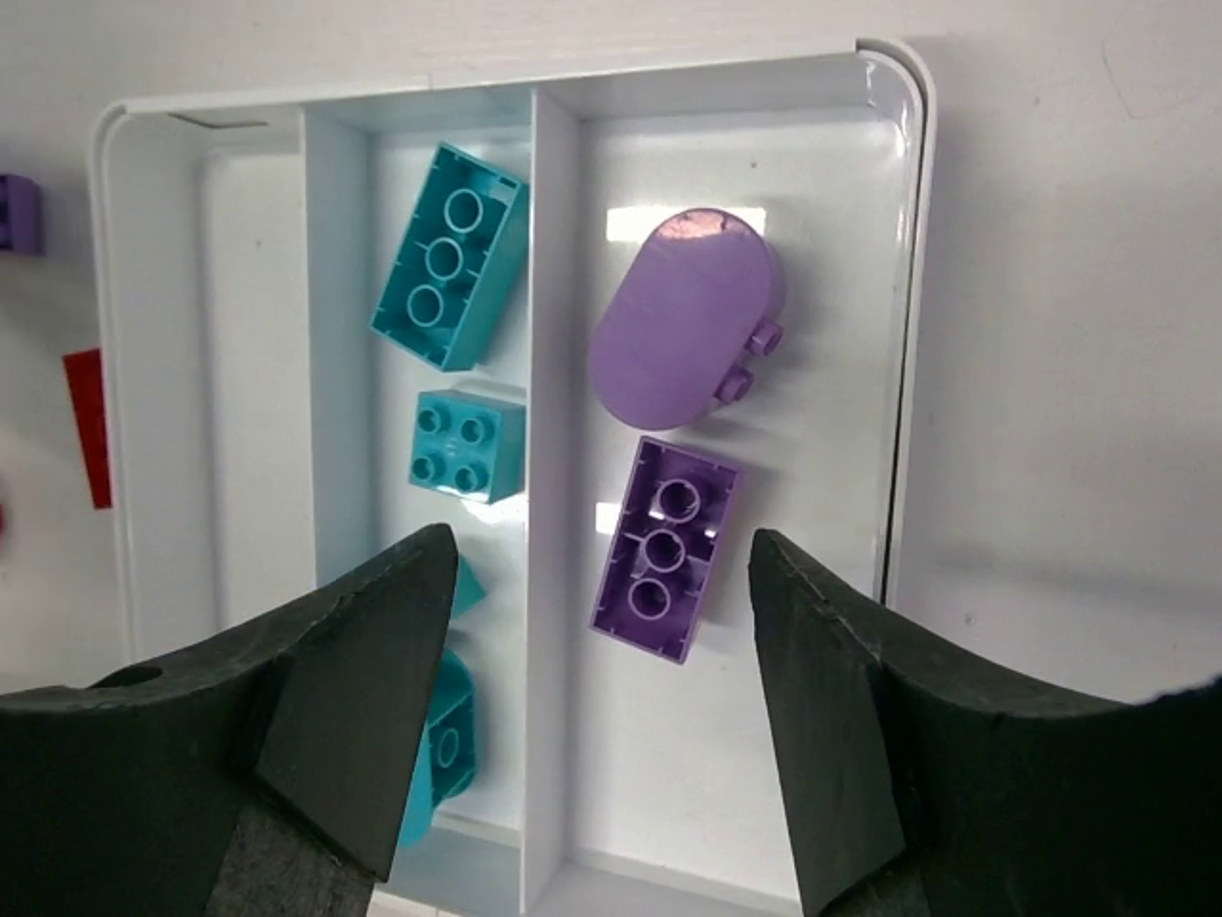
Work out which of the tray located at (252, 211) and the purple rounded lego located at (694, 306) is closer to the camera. The purple rounded lego
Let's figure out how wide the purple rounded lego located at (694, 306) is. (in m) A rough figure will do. Roughly 0.04 m
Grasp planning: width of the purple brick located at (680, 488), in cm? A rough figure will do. Roughly 3 cm
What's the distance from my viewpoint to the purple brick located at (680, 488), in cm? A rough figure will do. Roughly 23 cm
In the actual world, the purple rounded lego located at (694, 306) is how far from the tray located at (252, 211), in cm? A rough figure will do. Roughly 18 cm
